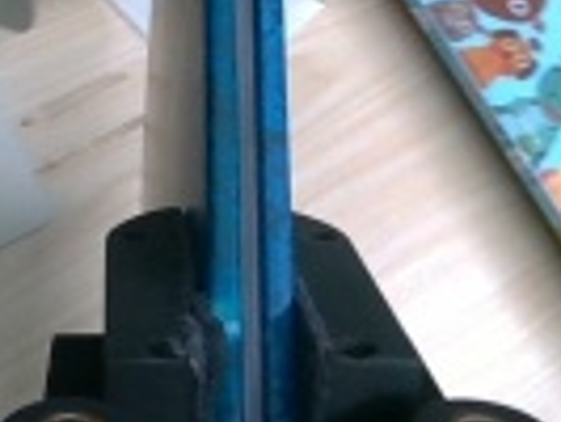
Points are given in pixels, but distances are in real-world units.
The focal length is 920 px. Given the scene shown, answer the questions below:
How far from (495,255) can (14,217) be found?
24.0cm

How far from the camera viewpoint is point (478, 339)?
0.467 m

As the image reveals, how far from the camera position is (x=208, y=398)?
8.3cm

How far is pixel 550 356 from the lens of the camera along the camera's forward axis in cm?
47.7

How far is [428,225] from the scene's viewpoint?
0.474 m

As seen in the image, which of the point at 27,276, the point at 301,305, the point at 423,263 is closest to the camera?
the point at 301,305

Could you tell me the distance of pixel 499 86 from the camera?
0.465m

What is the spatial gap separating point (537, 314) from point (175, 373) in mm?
425

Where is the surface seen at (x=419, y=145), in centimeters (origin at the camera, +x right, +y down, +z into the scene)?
(6.9, -3.3, 48.4)

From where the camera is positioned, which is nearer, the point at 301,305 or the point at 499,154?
the point at 301,305

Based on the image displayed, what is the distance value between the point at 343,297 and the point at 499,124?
385 mm

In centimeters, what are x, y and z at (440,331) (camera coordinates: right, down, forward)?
(7.6, 5.9, 46.2)

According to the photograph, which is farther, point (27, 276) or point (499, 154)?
point (499, 154)

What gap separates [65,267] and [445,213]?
0.193m

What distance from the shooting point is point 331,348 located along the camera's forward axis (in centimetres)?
8.2

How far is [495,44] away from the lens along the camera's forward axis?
1.546 ft

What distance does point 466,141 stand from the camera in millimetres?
493

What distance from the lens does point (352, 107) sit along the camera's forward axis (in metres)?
0.477

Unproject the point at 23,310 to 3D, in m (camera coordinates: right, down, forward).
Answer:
(-0.116, 0.045, 0.400)

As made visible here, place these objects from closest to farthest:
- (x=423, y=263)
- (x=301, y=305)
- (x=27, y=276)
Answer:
1. (x=301, y=305)
2. (x=27, y=276)
3. (x=423, y=263)

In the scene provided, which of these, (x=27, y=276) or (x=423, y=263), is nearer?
(x=27, y=276)

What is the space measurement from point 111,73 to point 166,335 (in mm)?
372

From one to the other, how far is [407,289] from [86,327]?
159 millimetres
